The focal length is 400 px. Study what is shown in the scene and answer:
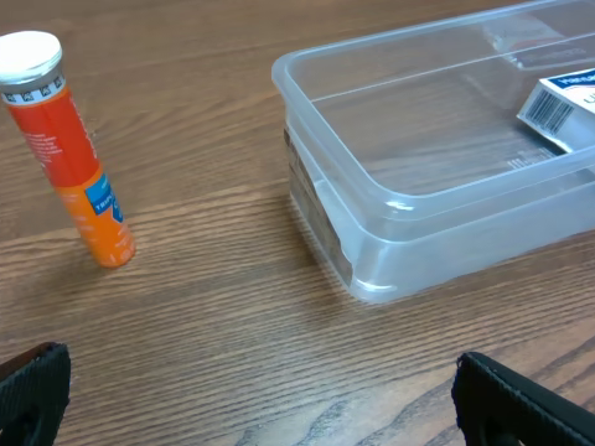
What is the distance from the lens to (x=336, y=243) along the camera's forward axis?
23.4 centimetres

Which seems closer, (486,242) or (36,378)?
(36,378)

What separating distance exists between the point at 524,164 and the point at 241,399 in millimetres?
276

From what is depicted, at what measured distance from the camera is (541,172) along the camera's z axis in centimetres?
18.7

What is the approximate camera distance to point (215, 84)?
15.46 inches

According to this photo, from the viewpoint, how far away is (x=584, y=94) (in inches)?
12.48

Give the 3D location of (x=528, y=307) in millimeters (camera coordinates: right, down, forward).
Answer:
(135, 50, 247)

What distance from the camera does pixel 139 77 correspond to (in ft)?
1.307

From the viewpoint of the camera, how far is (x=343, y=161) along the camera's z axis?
0.605 feet

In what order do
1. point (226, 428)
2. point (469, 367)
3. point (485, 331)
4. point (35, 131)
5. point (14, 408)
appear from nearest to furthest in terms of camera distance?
point (14, 408) < point (469, 367) < point (35, 131) < point (226, 428) < point (485, 331)

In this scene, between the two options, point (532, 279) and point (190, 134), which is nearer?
point (532, 279)

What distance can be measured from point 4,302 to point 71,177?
10.5cm

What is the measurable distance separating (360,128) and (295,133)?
0.129 metres

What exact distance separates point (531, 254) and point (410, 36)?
0.159 m

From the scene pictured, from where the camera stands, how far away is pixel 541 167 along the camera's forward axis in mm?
188

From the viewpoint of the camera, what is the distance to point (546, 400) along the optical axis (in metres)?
0.073

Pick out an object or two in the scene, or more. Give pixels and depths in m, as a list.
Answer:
- container (458, 161): 0.327 m
- orange tube (66, 161): 0.182 m

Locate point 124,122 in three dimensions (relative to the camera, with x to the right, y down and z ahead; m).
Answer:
(-0.156, -0.091, 0.350)
